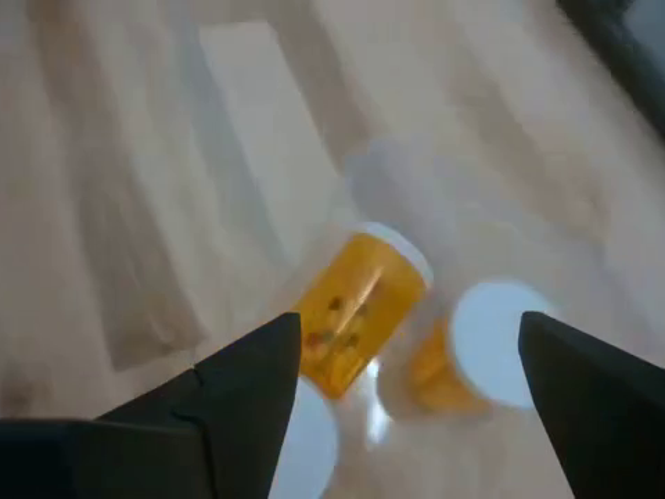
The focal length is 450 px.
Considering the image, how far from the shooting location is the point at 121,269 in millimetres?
220

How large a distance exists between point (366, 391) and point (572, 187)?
0.176 metres

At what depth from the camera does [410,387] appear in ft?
0.679

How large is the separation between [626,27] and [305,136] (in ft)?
0.817

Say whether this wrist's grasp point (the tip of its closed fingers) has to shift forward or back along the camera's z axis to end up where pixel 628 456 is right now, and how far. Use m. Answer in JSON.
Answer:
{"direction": "back", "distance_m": 0.044}

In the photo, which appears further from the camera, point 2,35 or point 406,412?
point 2,35

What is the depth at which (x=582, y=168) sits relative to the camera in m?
0.270

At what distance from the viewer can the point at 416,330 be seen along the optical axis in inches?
8.65

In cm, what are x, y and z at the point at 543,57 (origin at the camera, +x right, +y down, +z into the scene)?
(14.9, -13.5, 30.5)

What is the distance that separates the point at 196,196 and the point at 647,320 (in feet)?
0.828

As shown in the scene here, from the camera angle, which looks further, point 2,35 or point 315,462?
point 2,35

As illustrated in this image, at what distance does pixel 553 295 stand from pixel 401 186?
102 mm

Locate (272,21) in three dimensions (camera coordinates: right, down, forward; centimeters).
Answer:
(-3.8, -14.6, 29.2)

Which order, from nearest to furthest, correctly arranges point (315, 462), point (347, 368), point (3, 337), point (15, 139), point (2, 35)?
point (315, 462) < point (347, 368) < point (3, 337) < point (15, 139) < point (2, 35)

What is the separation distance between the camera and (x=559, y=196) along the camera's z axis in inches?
10.22

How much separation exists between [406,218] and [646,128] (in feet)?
0.624

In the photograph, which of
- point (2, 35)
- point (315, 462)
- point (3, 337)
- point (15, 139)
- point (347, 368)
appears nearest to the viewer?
point (315, 462)

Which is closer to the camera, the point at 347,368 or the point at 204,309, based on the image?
the point at 347,368

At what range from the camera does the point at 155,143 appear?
0.815 feet

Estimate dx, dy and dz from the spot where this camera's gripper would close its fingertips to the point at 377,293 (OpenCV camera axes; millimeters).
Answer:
(-1, -2, 72)

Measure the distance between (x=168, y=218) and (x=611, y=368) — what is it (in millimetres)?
209

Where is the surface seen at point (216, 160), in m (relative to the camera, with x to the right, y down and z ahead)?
(-0.062, -0.048, 0.248)

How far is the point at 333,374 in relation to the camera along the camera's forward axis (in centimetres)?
17.8

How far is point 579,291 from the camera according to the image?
0.774 ft

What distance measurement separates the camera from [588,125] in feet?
0.933

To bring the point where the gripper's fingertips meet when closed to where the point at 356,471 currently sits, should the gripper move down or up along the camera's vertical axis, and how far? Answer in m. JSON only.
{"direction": "down", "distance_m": 0.077}

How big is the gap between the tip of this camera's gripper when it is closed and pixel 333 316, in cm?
7.3
